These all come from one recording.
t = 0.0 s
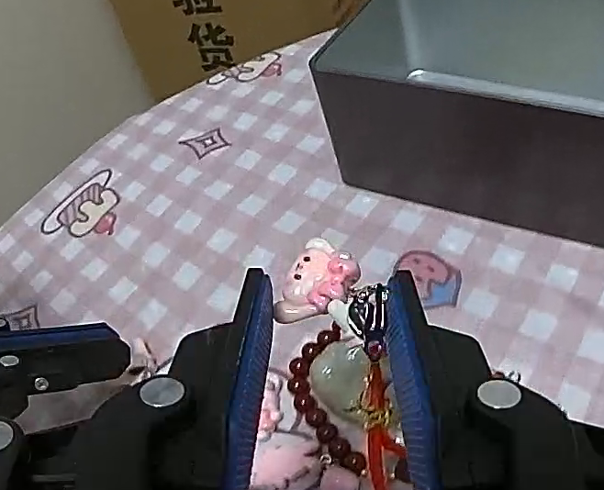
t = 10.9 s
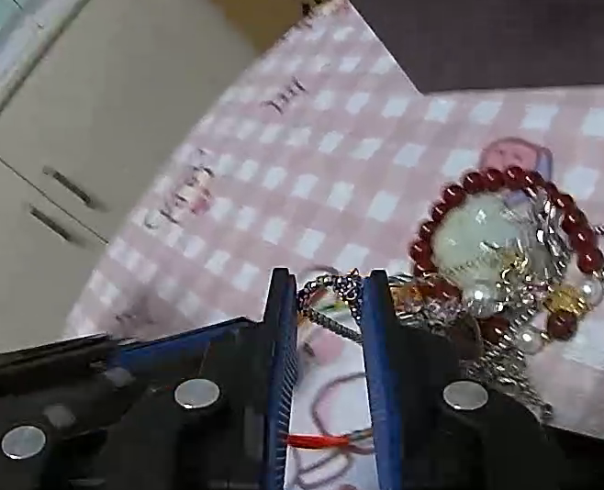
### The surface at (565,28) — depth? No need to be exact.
roughly 16 centimetres

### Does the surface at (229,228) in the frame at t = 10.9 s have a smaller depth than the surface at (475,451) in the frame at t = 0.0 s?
no

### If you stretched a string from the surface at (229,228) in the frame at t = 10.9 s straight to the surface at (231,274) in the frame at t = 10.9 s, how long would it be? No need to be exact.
roughly 3 centimetres

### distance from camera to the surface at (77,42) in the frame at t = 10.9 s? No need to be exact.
roughly 87 centimetres

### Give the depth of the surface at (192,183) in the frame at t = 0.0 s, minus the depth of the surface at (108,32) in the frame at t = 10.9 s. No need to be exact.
-61 centimetres

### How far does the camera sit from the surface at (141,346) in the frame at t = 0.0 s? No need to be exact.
roughly 24 centimetres

